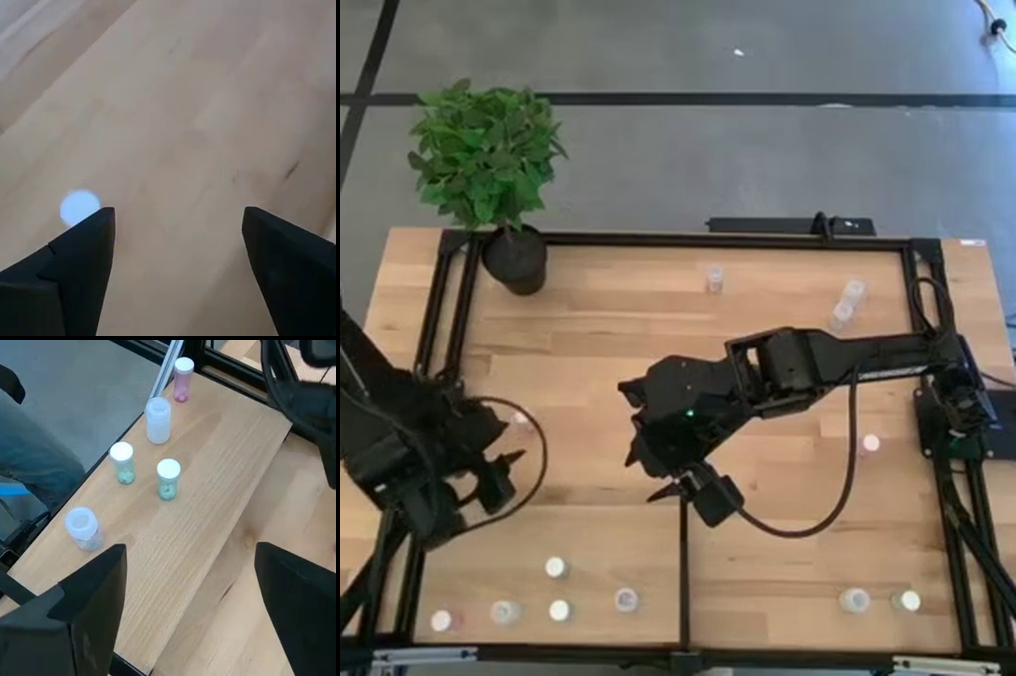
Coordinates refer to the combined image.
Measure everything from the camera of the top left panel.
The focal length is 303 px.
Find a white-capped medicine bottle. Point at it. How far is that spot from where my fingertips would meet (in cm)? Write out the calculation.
Where the fingertips would meet: at (178, 223), depth: about 11.0 cm
White-capped medicine bottle: at (79, 205), depth: about 26.5 cm
Ahead = object depth - fingertip depth = 26.5 - 11.0 = 15.5 cm
Right of the fingertips: about -7.2 cm
Down from the fingertips: about 1.1 cm
Distance = sqrt(ahead^2 + right^2 + down^2) = sqrt(15.5^2 + (-7.2)^2 + 1.1^2) = 17.1 cm
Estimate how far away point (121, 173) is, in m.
0.28
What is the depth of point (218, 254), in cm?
24.7
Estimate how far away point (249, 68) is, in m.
0.31
